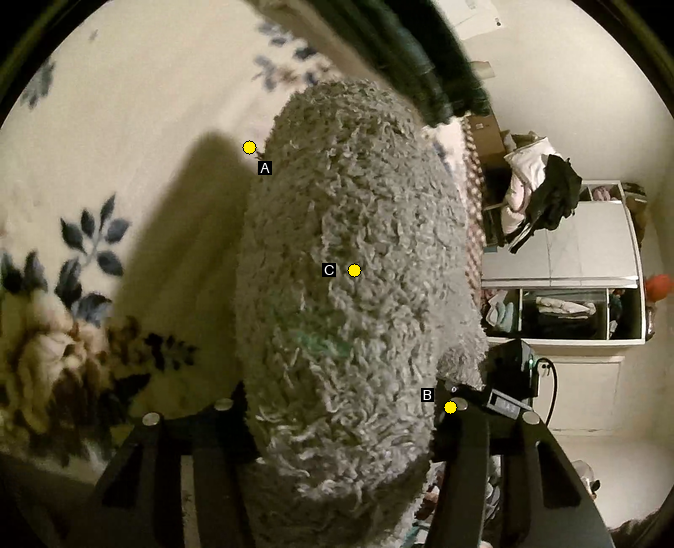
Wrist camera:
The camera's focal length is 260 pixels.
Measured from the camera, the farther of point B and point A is point A.
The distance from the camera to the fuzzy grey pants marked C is seven centimetres.
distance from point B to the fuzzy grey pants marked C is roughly six centimetres
